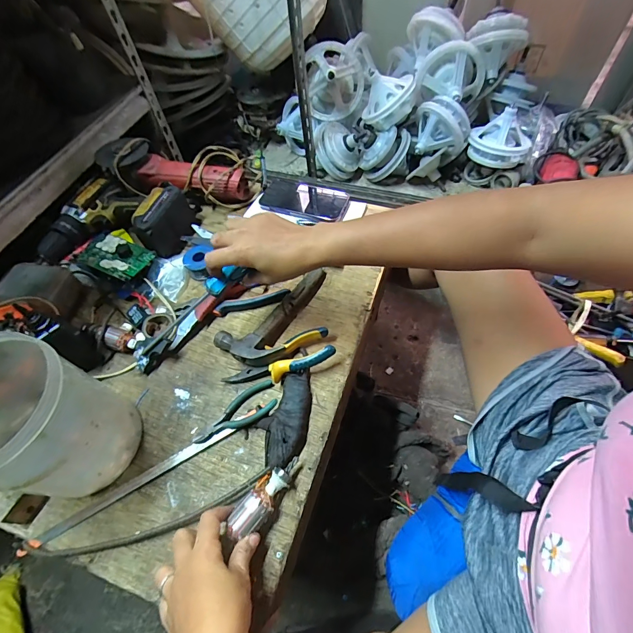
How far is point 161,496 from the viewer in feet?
1.426

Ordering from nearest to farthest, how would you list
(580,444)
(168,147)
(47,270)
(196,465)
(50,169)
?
(580,444) → (196,465) → (47,270) → (50,169) → (168,147)

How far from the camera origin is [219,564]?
1.078ft

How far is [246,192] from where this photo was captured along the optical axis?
694 millimetres

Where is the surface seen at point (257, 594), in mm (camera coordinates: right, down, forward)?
(-61, 292, 377)

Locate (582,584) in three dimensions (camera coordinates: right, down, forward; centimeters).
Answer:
(19.0, 19.1, 24.5)

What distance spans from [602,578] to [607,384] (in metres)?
0.322

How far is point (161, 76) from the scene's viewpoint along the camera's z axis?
85.4 cm

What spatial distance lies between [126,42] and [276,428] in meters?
0.823

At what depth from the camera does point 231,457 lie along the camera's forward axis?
0.451 metres

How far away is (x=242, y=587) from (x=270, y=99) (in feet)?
3.418

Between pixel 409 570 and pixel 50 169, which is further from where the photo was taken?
pixel 50 169

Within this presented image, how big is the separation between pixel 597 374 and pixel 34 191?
923 mm

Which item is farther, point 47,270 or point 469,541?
point 47,270

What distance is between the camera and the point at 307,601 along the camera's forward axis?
62.7 centimetres

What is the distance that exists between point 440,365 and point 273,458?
54.2cm

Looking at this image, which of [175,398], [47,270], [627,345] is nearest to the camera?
[175,398]

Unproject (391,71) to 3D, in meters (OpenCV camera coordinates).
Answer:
(0.204, -0.662, 0.932)

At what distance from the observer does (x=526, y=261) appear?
0.331 metres

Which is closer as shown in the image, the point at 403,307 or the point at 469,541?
the point at 469,541

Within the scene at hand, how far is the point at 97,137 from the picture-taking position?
724 millimetres

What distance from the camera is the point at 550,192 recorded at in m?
0.297

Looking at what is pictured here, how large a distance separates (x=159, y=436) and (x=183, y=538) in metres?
0.146
